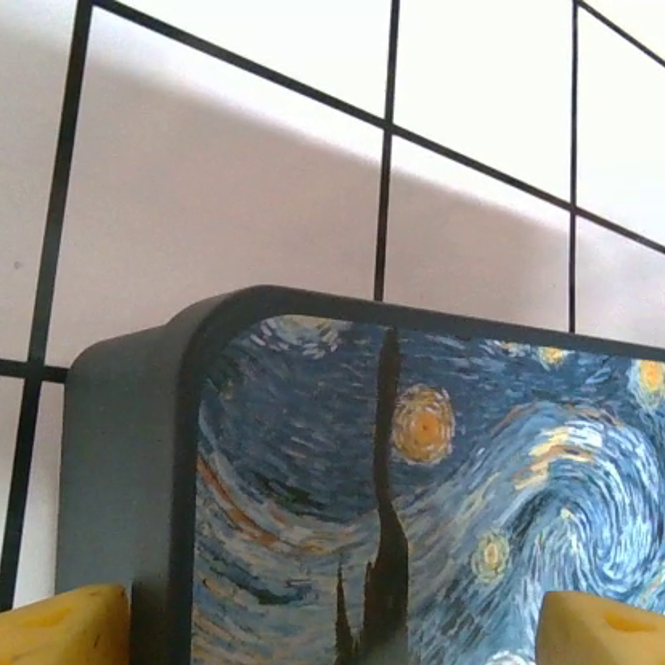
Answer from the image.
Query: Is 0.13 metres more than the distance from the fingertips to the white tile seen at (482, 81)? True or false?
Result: False.
